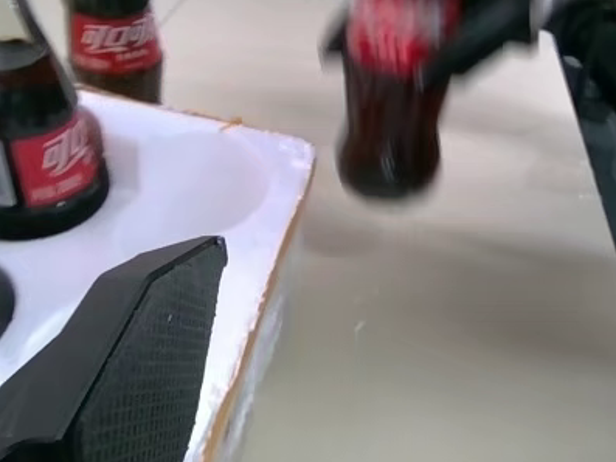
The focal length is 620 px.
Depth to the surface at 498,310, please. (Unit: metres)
It's roughly 0.357 m from the lens.
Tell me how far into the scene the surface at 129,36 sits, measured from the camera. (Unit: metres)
It's 0.367 m away.
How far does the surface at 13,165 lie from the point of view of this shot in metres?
The surface at 13,165 sits about 0.257 m away.
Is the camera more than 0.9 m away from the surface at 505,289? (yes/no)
No
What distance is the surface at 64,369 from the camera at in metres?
It's roughly 0.066 m from the lens.
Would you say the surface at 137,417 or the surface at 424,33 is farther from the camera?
The surface at 424,33 is deeper.
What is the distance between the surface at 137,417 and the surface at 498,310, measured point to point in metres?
0.315 m
